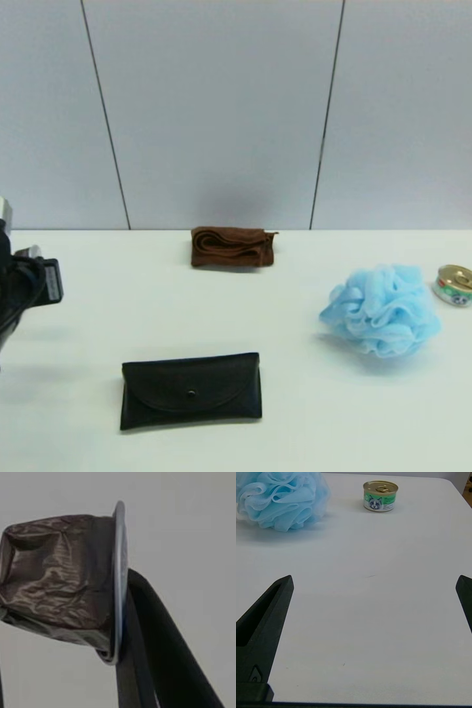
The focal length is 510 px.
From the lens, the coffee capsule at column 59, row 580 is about 10.8 cm away.
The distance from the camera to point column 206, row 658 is 25.8 cm.
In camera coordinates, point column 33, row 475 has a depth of 31.8 cm.
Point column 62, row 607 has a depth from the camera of 10.6 cm.
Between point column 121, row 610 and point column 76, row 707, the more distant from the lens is point column 76, row 707.
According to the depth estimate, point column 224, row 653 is 26.1 cm from the camera.
